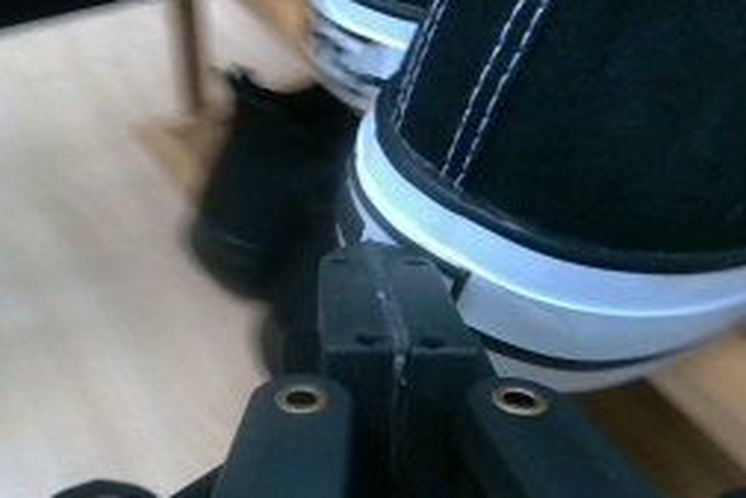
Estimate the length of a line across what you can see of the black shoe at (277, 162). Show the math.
Actual size ≈ 11.1 cm
Edges: (246, 292), (294, 91)
Size in pixels = sqrt((294 - 246)^2 + (292 - 91)^2) = 207 px
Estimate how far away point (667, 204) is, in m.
0.13
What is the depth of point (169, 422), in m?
0.33
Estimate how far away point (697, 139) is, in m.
0.13
